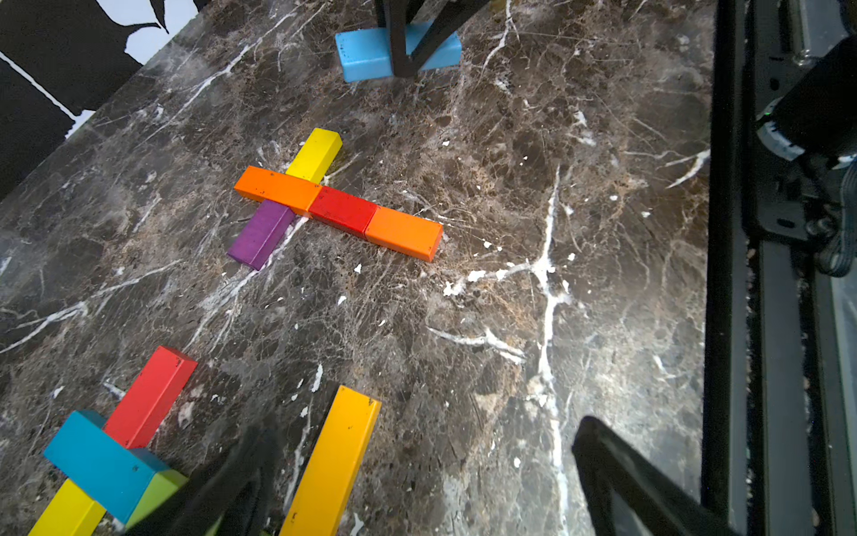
**Sideways adjustment for the cyan block, in inches? Round it.**
left by 9 in

**Sideways adjustment for the loose amber bar, in inches? Round it.**
left by 2 in

**What vertical offset, in the gripper frame, lies between the cyan block and the gripper's approach axis, in inches? Round it.**
down by 5 in

**What's the forward offset of the loose amber bar from the fingertips along the tool axis, in inches? Round it.**
about 2 in

**The loose amber bar relative to the end effector axis, up/down, as seen from the wrist camera, in inches? Round it.**
down by 4 in

